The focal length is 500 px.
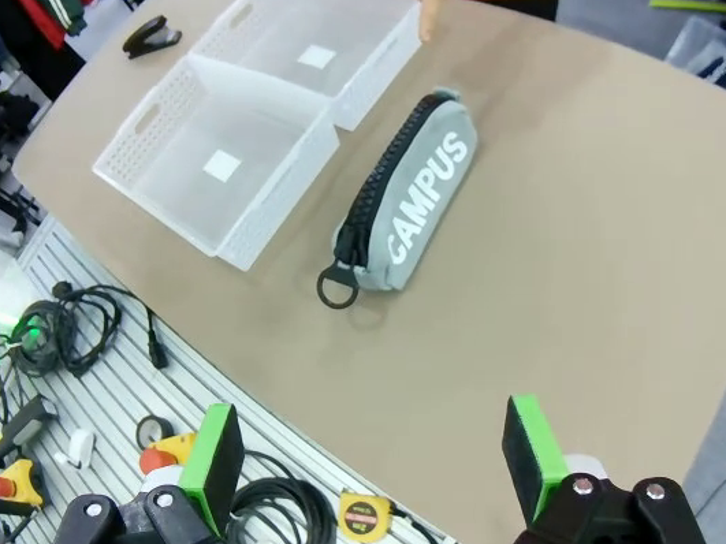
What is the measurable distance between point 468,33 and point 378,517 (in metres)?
0.62

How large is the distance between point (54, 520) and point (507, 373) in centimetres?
77.3

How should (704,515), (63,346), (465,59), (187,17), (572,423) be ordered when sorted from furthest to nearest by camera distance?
1. (704,515)
2. (187,17)
3. (63,346)
4. (465,59)
5. (572,423)

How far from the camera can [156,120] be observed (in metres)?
0.65

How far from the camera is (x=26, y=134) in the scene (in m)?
2.71

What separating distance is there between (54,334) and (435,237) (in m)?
0.69

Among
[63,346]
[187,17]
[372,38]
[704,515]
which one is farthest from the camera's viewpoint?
[704,515]

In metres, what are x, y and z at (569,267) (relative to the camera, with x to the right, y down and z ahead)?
(0.202, -0.005, 0.458)

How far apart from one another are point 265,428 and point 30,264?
2.231ft

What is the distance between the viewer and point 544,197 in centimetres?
49.2

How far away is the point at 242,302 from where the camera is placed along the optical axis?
0.55 m

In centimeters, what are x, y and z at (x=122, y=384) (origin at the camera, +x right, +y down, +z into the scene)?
(-38.4, 18.0, 71.8)

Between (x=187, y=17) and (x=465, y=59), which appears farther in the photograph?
(x=187, y=17)

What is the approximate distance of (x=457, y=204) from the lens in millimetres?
518

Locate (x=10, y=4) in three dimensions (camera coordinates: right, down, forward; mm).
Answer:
(-1292, -976, 1290)

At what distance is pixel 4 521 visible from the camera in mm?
640

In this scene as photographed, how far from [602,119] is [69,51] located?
2.07m

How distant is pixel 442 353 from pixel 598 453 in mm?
175

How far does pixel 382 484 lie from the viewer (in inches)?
16.92

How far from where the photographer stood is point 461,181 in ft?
1.73

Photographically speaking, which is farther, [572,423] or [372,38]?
[372,38]

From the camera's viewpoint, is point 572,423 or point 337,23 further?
point 337,23

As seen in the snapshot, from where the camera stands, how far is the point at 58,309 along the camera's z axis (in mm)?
785
